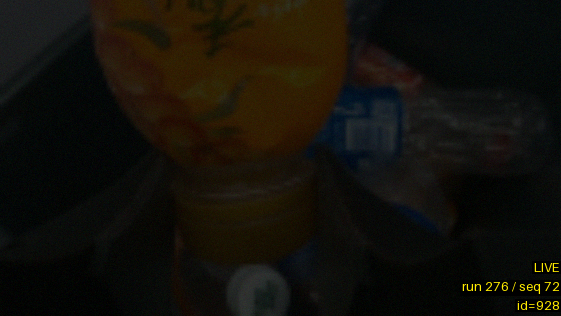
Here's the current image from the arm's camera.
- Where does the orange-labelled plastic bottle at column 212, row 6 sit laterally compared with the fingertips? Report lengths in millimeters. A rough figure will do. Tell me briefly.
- It comes to 6 millimetres left.
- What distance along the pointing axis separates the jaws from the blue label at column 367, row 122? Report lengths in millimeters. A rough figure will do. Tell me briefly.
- Close to 104 millimetres.
